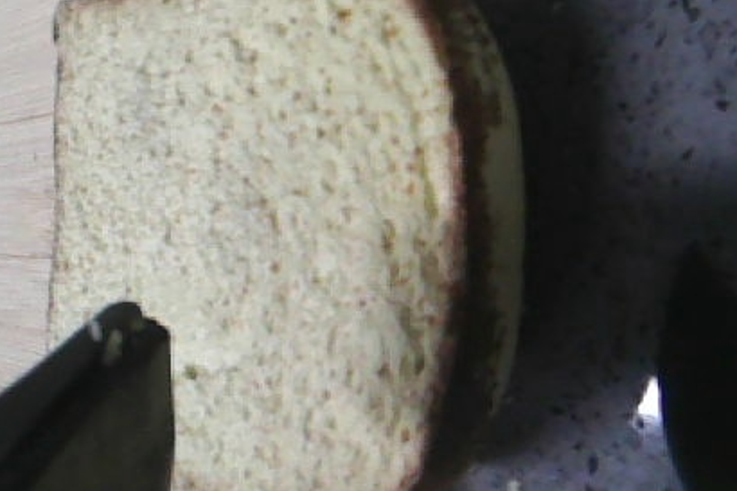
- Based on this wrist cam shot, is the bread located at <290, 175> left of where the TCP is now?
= Yes
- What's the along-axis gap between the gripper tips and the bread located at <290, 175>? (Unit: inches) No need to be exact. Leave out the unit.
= 2
